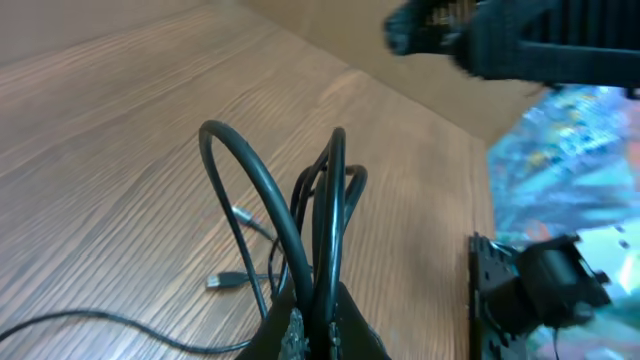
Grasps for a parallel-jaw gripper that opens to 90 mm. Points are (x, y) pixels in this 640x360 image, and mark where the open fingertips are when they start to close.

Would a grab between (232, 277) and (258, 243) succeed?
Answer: Yes

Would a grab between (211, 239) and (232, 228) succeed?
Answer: No

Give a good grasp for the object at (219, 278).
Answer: [[224, 252], [253, 259]]

